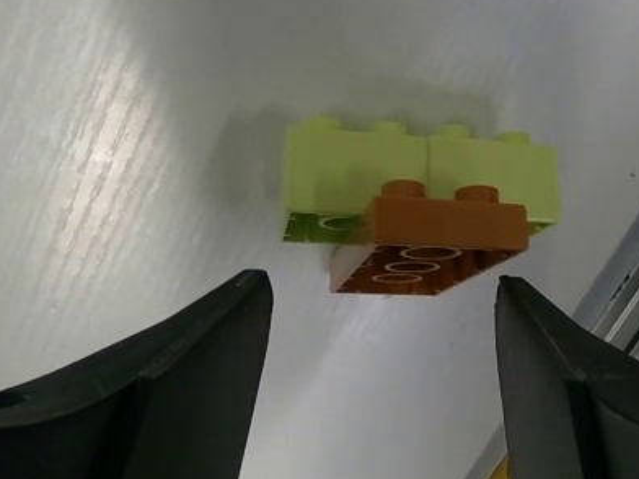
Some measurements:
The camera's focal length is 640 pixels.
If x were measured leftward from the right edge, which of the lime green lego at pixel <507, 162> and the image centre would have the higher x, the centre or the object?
the centre
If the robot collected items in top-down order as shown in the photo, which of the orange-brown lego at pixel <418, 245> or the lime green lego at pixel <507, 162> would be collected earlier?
the lime green lego
